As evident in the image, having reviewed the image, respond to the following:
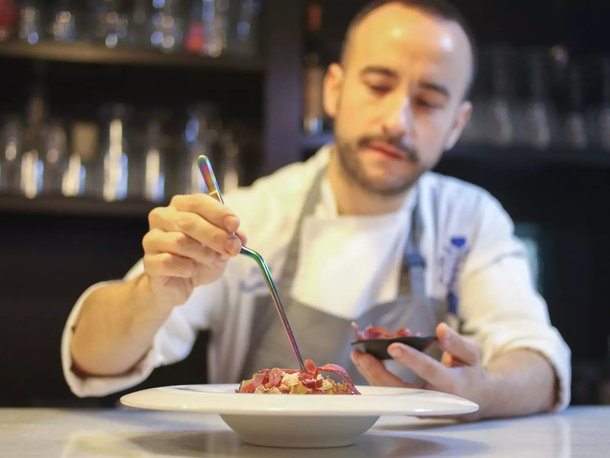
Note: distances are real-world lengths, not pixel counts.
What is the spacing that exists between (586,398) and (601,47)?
1107 millimetres

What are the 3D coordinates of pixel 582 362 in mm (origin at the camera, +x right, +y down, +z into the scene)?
(857, 410, 2174)

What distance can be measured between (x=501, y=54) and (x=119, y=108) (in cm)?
106

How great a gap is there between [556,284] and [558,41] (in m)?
0.78

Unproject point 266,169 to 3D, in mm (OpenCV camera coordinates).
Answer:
(-97, -151, 1781)

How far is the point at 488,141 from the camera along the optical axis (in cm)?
193

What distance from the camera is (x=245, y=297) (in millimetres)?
1342

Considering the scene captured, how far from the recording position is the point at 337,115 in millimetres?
1380

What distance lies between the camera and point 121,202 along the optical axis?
1733 millimetres

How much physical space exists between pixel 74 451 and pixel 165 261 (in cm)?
29

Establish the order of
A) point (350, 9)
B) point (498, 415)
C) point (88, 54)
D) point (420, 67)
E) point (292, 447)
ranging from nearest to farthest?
point (292, 447) → point (498, 415) → point (420, 67) → point (88, 54) → point (350, 9)

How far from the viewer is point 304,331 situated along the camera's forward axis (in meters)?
1.31

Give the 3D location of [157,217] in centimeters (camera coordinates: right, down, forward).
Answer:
(-18, -1, 86)

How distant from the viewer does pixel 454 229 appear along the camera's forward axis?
4.71ft

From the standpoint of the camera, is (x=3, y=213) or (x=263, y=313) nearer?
(x=263, y=313)

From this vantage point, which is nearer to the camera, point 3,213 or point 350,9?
point 3,213

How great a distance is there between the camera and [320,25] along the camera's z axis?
2.11m

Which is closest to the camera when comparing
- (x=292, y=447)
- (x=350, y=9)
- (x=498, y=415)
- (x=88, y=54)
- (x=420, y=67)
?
(x=292, y=447)

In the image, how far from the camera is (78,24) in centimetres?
180

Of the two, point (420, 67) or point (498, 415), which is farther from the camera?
point (420, 67)

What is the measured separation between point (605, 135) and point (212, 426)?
1.59 m

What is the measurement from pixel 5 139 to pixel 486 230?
1183mm

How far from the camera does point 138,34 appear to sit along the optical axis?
181 centimetres
